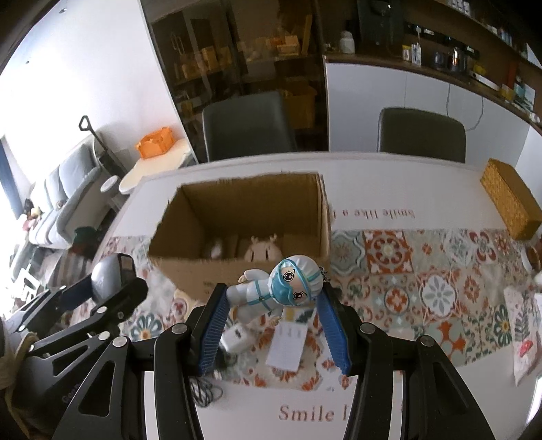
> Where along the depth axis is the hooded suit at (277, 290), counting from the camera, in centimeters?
9.7 cm or so.
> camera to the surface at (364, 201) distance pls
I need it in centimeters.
45.2 cm.
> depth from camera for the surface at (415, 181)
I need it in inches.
It's roughly 18.5 in from the lens.
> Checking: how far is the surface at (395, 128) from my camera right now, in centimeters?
About 52.7 cm.
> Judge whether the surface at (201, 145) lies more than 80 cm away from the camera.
Yes
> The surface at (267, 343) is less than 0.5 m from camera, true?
Yes
